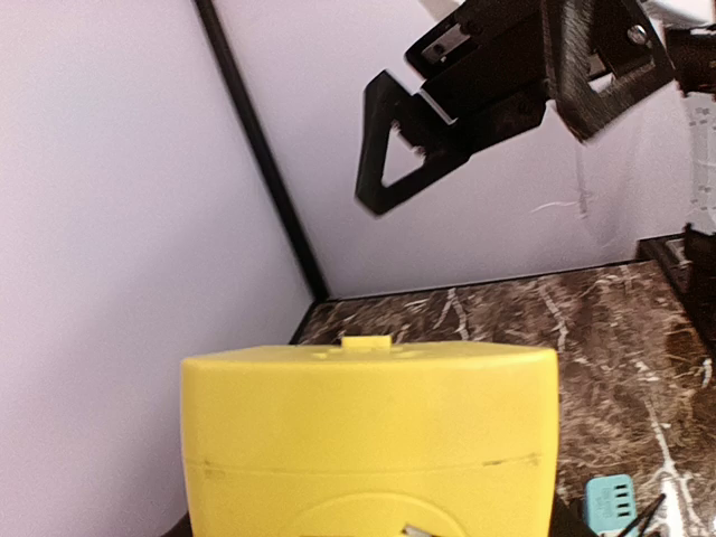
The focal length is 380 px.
Quick one: depth of the point at (326, 319)? Give it in cm. Round it. Leave out the unit.
78
Quick one: depth of the point at (178, 36)? Give it in cm. Round it. Leave out the unit.
57
Quick one: depth of the point at (473, 167)? Give it in cm. Round it. Leave out the unit.
67
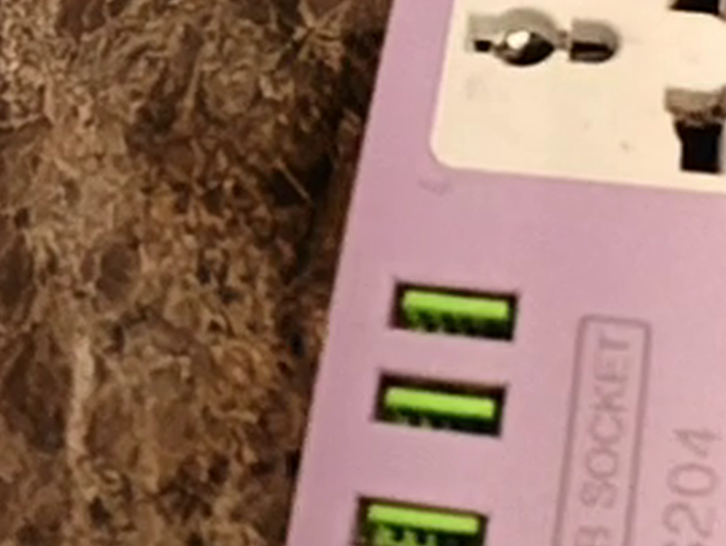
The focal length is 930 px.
Quick one: depth of the point at (565, 195)? Give it in cm. Round it. Leave out the unit.
9
Quick one: depth of the point at (179, 82)? Give it in cm. Round it. Leave out the unit.
14
Quick one: depth of the point at (638, 290)? Give it in cm. Round it. Leave out the unit.
9
